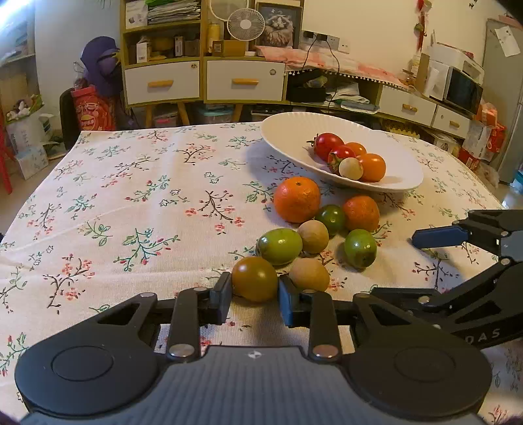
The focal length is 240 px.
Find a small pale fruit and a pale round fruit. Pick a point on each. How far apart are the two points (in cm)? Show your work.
Small pale fruit: pixel (351, 168), depth ≈ 23.4 cm
Pale round fruit: pixel (313, 232), depth ≈ 18.6 cm
Gap in the image plane ≈ 8.4 cm
Depth gap = 23.4 - 18.6 = 4.8 cm
Distance = √(gap in the image plane² + depth gap²) = √(8.4² + 4.8²) = 9.7 cm
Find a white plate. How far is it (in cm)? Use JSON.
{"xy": [287, 131], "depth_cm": 30.9}
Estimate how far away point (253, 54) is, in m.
0.987
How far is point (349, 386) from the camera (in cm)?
4.6
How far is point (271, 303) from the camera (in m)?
0.158
